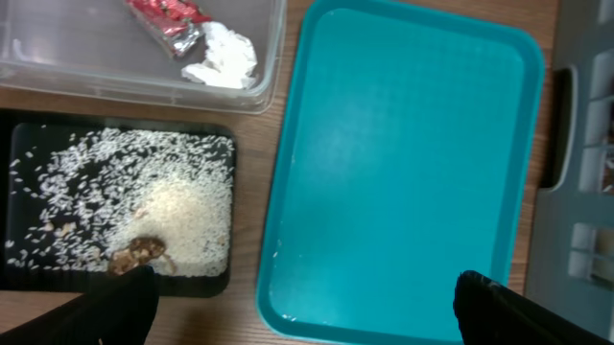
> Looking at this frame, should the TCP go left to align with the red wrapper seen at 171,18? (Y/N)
Y
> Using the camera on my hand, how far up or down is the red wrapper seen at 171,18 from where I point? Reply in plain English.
Aligning the fingers with the red wrapper seen at 171,18, as seen in the wrist camera, takes a vertical move of 0.075m up.
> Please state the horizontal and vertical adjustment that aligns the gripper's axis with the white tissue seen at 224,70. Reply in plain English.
The sideways and vertical offset from the gripper's axis to the white tissue seen at 224,70 is 0.088m left and 0.025m up.
